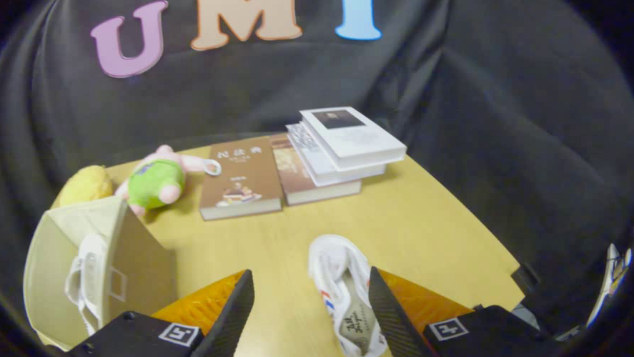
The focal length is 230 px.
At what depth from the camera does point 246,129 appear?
853 mm

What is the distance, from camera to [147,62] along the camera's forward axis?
53.0 centimetres

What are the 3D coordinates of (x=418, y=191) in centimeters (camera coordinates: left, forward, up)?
(-24.4, 52.7, -3.4)

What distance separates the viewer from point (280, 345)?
0.815 ft

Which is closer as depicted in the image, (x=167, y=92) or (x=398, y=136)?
(x=167, y=92)

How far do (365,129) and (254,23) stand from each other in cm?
54.3

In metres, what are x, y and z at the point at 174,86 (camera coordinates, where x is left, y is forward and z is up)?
(0.484, 0.639, 0.365)

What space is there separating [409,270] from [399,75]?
85.3 centimetres

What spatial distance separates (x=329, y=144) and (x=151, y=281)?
1.440ft

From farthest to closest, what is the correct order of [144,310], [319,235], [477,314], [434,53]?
[434,53], [319,235], [144,310], [477,314]

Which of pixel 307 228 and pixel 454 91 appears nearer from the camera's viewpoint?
pixel 307 228

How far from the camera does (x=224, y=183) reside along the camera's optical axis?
485mm

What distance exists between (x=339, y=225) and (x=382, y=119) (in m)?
0.690

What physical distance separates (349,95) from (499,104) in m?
0.611

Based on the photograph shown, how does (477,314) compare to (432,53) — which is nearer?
(477,314)

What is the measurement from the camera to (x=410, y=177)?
22.42 inches

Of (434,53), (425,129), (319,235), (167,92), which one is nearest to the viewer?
(319,235)

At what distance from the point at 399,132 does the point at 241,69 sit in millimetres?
725

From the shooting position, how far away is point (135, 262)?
213mm

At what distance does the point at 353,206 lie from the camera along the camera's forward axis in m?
0.490

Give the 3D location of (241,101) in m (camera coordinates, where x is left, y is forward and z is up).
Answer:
(0.270, 0.769, 0.320)

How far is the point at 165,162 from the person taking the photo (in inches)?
16.77

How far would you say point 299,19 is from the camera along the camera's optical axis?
0.613 meters
